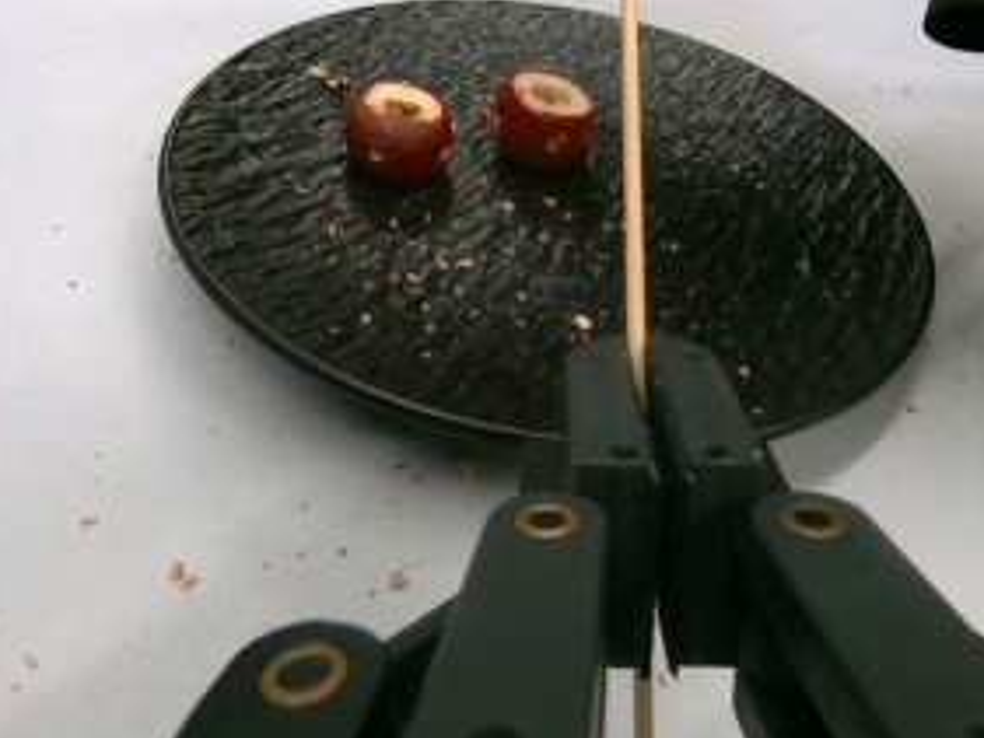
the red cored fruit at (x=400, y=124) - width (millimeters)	29
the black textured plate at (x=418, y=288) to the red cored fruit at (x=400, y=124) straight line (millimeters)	52
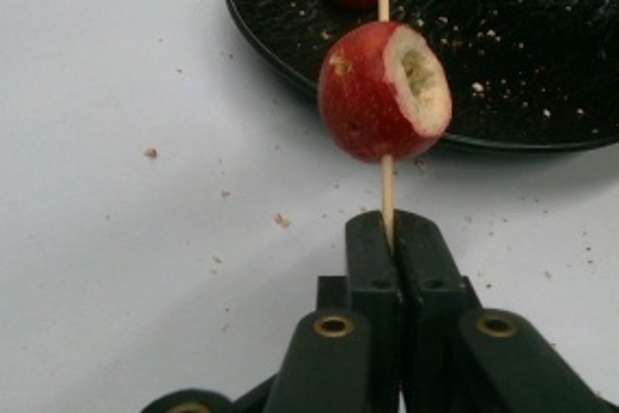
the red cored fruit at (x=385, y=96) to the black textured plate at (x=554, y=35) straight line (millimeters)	185
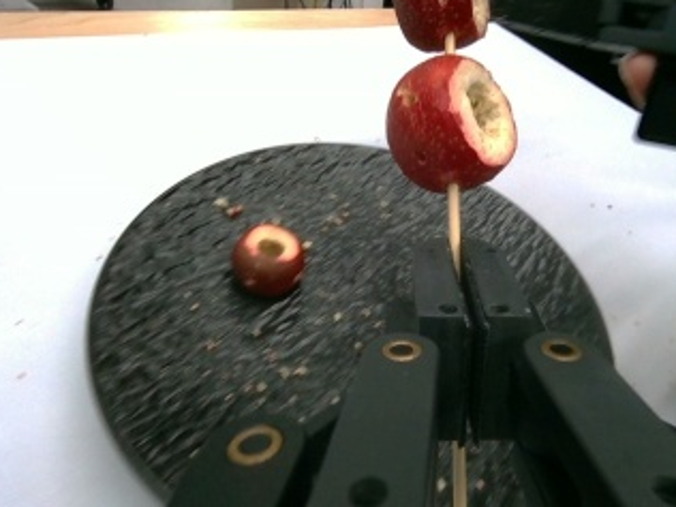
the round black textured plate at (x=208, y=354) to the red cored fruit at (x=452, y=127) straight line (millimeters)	130
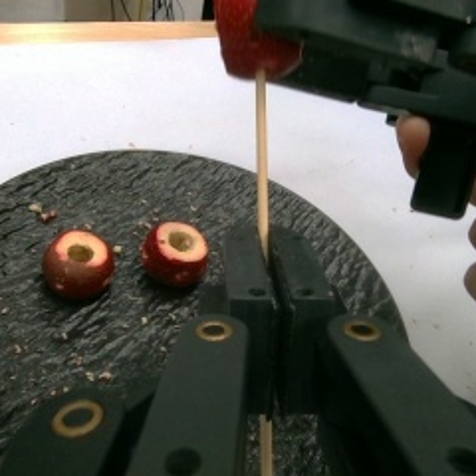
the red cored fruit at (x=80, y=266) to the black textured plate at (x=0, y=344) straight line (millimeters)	41
